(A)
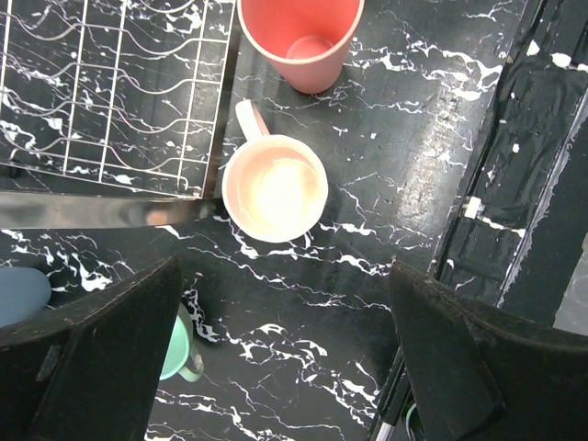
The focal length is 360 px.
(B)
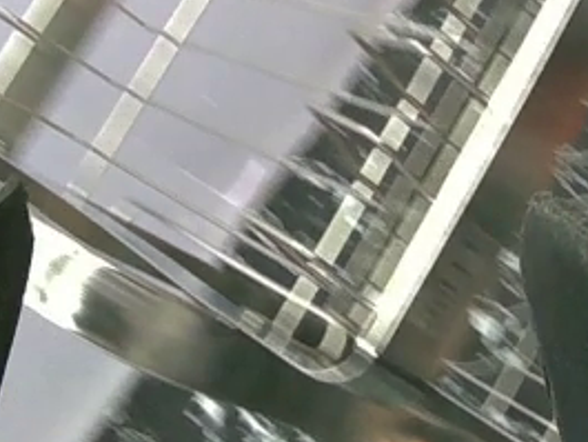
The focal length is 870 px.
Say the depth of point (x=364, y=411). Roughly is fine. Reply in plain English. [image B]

The camera's distance to point (x=364, y=411) comes out to 234 mm.

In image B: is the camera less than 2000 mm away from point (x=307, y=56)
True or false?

True.

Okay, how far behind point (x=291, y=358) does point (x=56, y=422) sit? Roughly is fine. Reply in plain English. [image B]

Compared with point (x=291, y=358), point (x=56, y=422) is farther from the lens by 559 mm.

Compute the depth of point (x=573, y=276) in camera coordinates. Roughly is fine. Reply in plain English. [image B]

Point (x=573, y=276) is at a depth of 125 mm.

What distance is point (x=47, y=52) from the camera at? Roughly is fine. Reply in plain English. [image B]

The estimated depth of point (x=47, y=52) from the camera is 388 mm.

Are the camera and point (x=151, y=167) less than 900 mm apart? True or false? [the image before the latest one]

True.

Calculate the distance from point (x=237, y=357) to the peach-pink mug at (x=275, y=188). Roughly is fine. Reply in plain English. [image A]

The peach-pink mug at (x=275, y=188) lies at a distance from point (x=237, y=357) of about 195 mm.

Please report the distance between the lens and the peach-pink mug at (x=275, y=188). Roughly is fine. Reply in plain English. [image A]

Relative to the camera, the peach-pink mug at (x=275, y=188) sits at a depth of 383 mm.

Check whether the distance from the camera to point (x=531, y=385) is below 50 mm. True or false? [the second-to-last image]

False.

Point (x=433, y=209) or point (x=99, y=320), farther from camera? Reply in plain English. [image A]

Comparing point (x=433, y=209) with point (x=99, y=320), the object at greater depth is point (x=433, y=209).

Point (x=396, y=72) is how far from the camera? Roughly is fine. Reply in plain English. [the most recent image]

Seen from the camera, point (x=396, y=72) lies at a depth of 752 mm.

